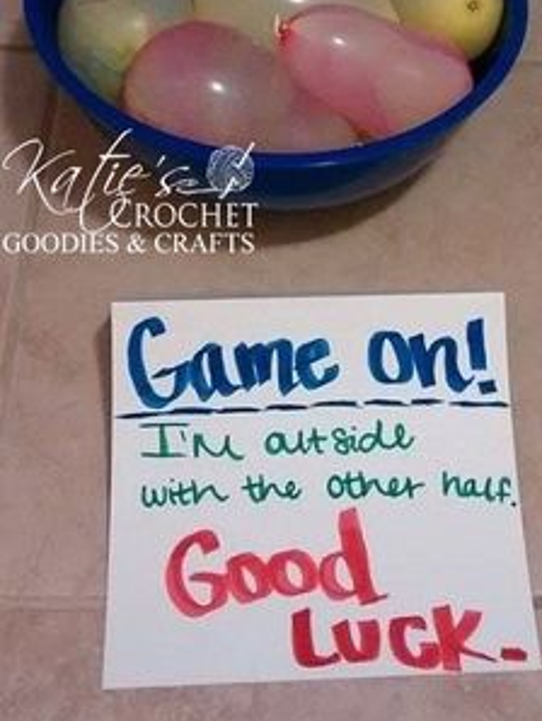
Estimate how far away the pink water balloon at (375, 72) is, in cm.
53.6
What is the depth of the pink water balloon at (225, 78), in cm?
52.6
